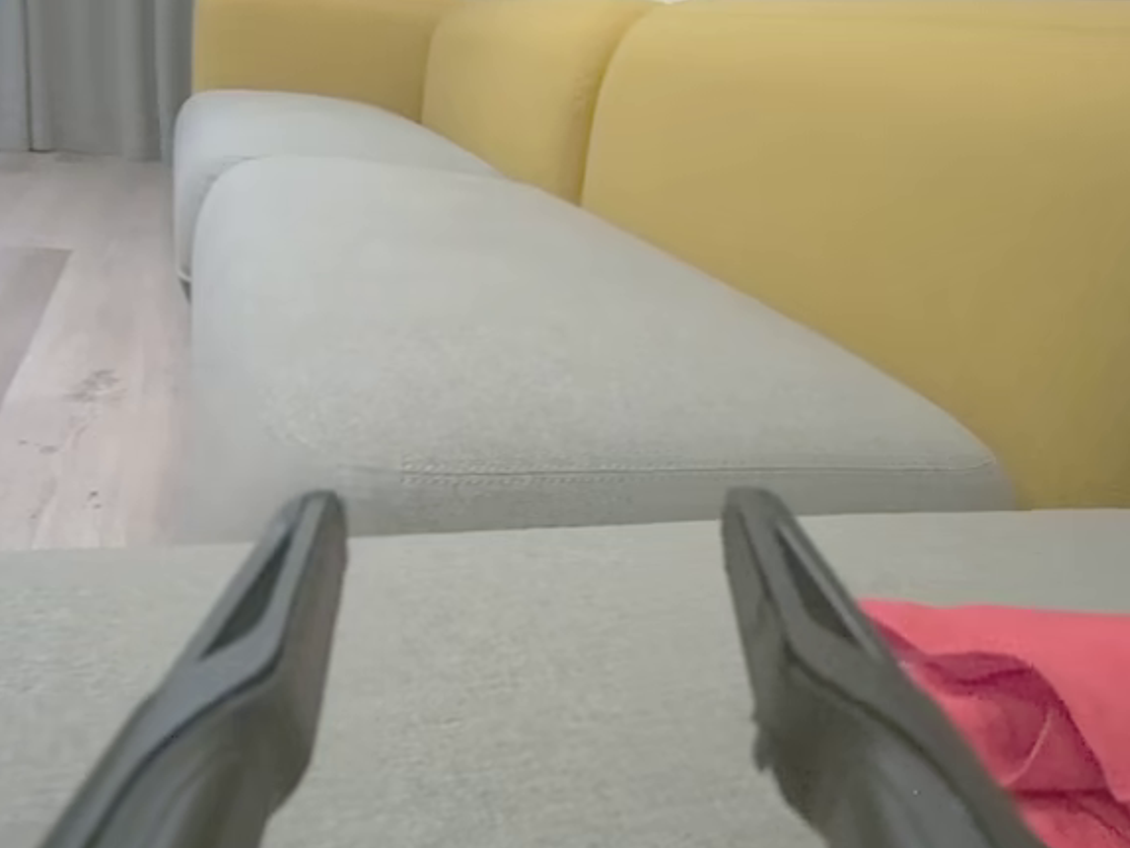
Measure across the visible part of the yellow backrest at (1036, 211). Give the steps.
Actual size ≈ 40.9 cm
Opposite edges: (1011, 475), (1057, 0)
Size in the image = √((1057 − 1011)² + (475 − 0)²) = 477 px
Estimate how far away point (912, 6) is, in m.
0.992
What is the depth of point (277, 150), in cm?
156.5
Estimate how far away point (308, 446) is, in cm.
56.2
